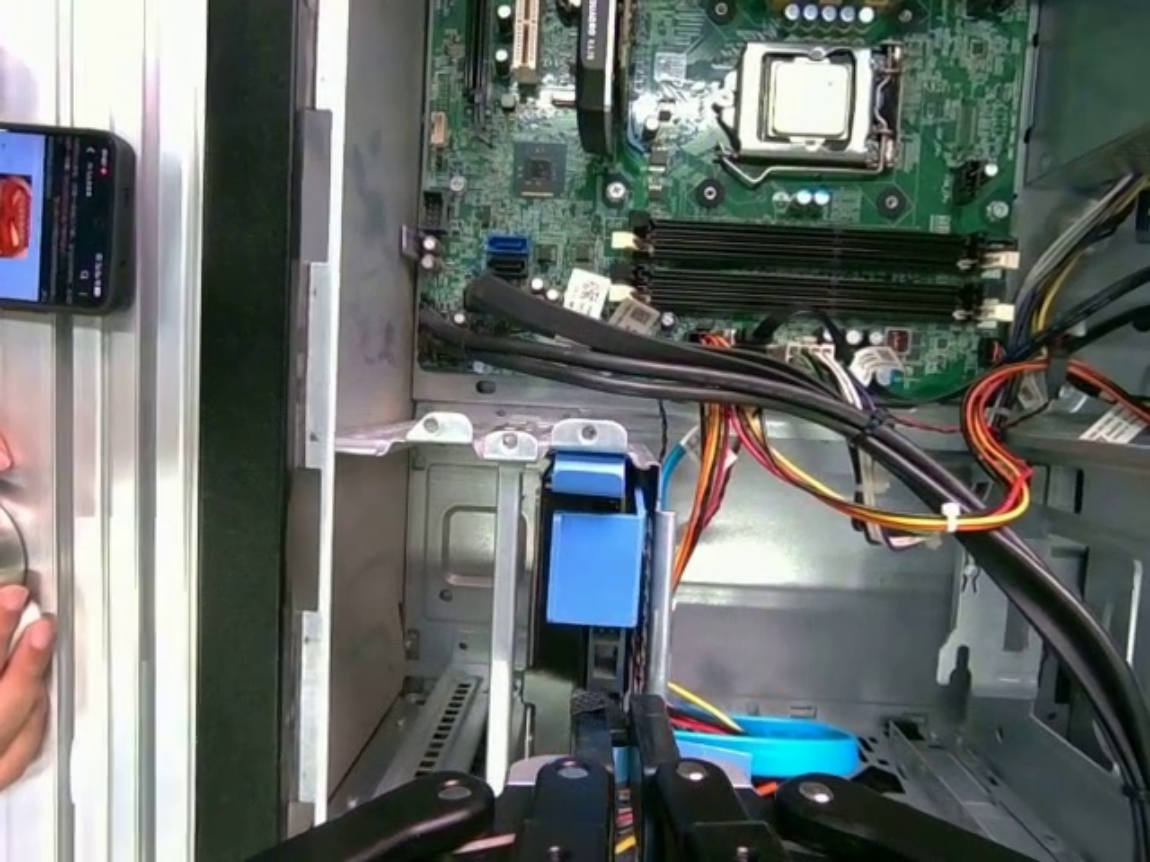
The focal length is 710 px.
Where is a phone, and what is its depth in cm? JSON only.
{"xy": [65, 178], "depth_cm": 31.0}
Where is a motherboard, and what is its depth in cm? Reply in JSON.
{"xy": [676, 169], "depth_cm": 29.6}
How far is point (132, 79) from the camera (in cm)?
31.7
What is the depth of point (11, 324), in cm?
32.9
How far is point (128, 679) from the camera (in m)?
0.338
